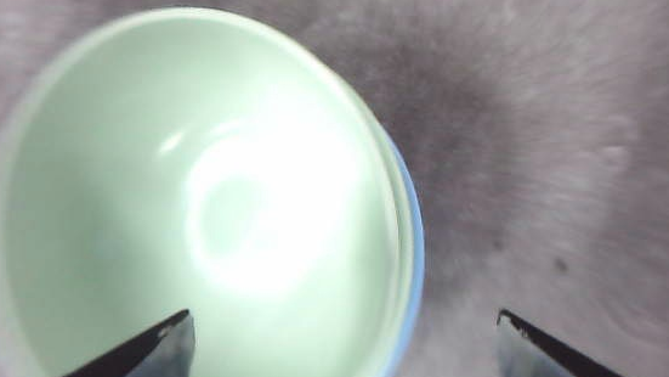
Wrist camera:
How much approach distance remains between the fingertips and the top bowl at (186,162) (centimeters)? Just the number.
10.6
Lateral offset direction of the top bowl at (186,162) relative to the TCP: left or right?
left
